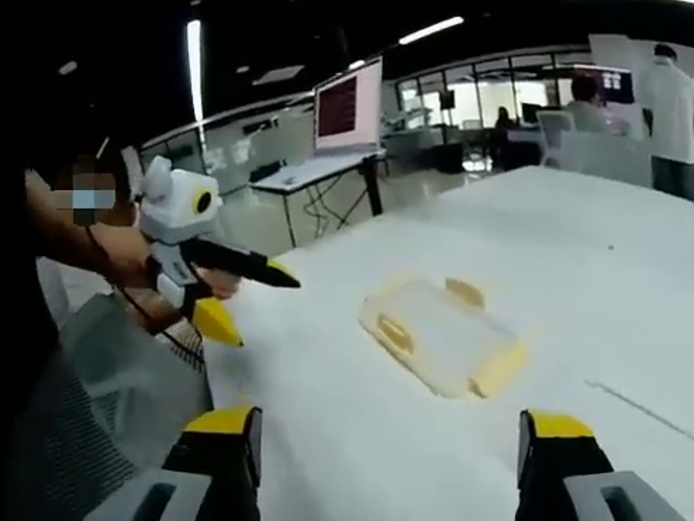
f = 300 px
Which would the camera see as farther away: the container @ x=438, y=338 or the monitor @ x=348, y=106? Looks like the monitor.
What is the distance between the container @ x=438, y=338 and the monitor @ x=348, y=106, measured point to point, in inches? Just about 27.0 in.
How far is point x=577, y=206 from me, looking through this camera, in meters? Estimated at 0.541 m.
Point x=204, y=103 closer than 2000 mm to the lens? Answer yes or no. no
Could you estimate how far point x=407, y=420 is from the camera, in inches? Close to 8.5 in.
